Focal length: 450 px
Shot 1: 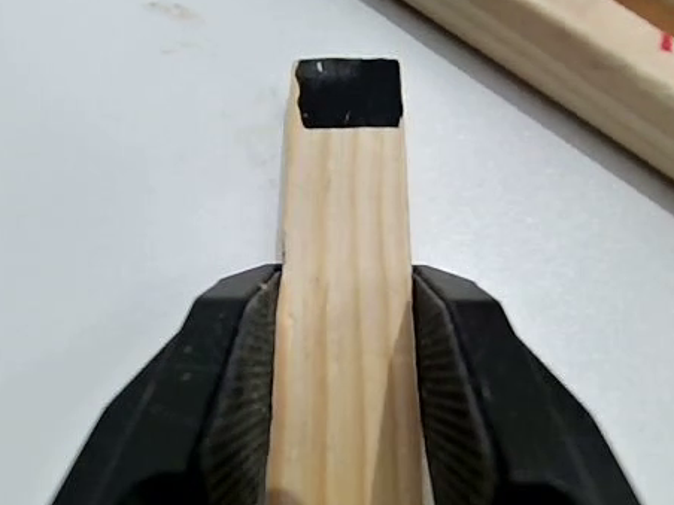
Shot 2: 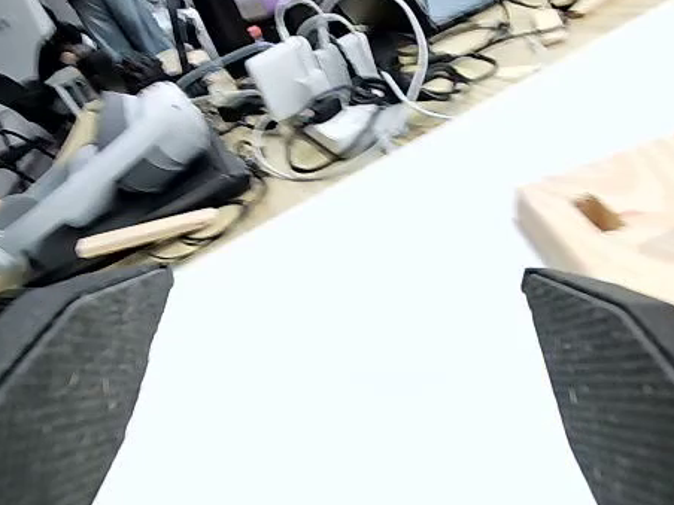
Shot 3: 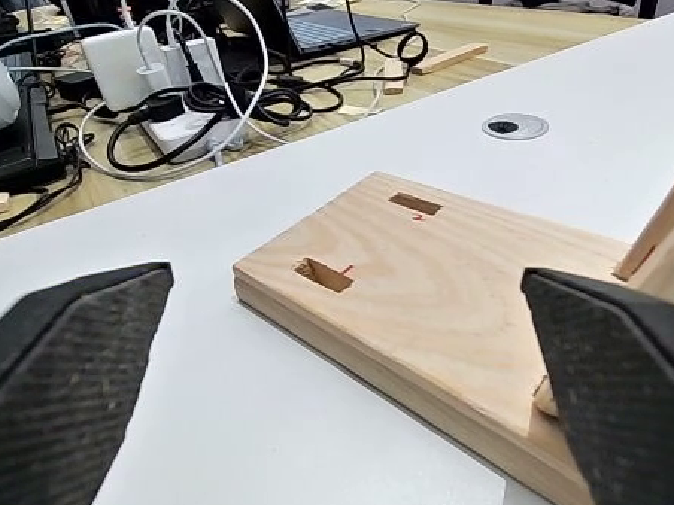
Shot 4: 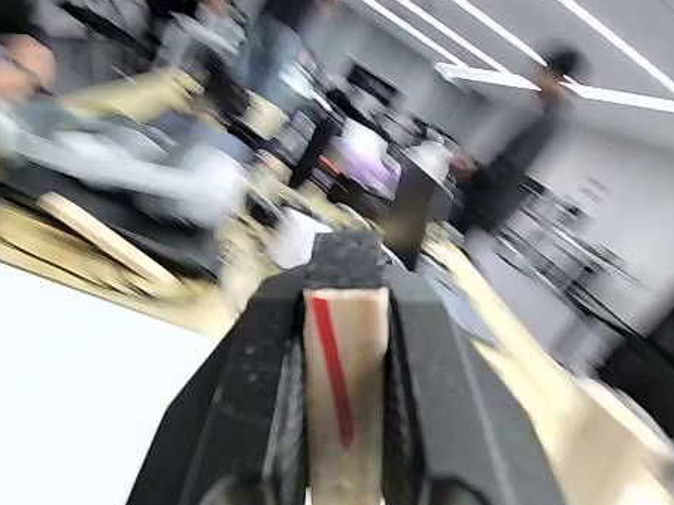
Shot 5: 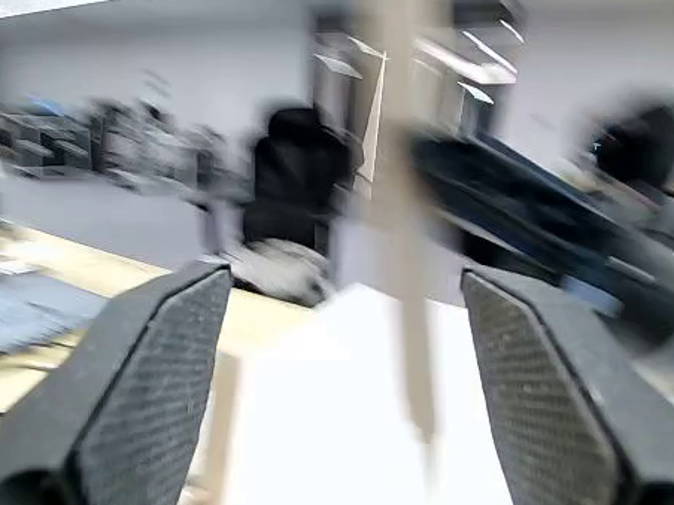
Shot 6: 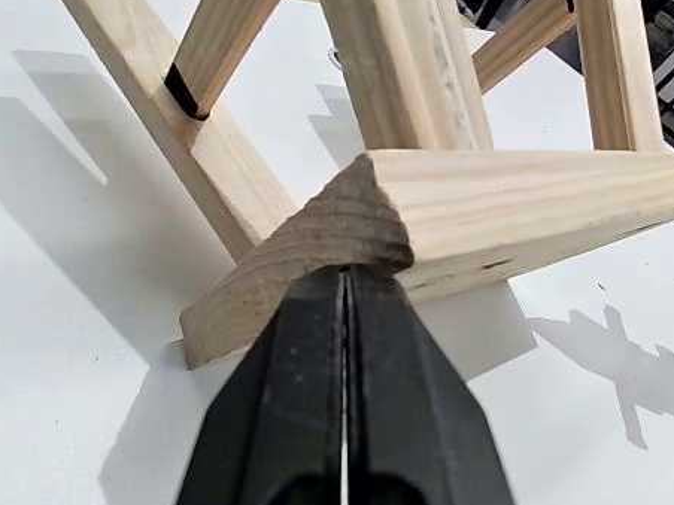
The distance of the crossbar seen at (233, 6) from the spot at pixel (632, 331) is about 37.8 cm.
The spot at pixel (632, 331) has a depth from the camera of 36.7 cm.
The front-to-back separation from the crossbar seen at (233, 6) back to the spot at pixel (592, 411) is 10.4 cm.
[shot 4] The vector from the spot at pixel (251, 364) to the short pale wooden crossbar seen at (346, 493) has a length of 3.2 cm.
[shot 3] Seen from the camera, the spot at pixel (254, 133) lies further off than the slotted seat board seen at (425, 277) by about 27.6 cm.
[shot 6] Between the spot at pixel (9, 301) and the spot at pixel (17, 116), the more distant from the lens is the spot at pixel (17, 116).
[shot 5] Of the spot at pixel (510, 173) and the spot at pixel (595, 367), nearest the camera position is the spot at pixel (595, 367).
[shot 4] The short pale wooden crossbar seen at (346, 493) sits 7.6 cm from the camera.
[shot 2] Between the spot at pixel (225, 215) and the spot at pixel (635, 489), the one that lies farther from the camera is the spot at pixel (225, 215).
